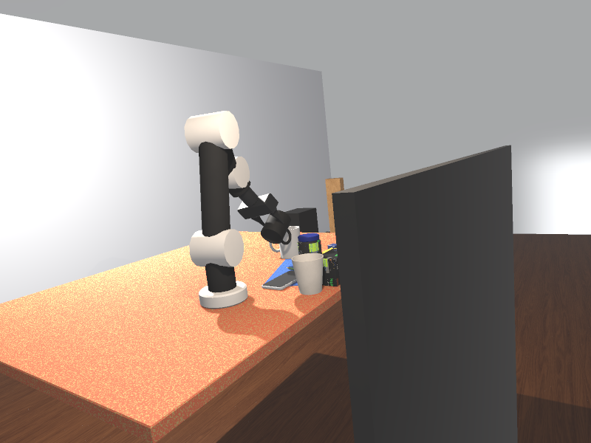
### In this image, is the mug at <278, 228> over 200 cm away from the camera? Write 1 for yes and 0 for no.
0

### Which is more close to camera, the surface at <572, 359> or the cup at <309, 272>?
The cup at <309, 272>

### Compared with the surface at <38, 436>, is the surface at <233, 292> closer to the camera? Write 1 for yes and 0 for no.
1

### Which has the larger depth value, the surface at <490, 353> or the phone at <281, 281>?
The phone at <281, 281>

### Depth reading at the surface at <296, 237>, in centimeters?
About 143.6 cm

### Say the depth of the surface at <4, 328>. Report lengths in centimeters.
About 102.7 cm

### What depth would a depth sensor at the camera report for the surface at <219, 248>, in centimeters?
About 98.6 cm

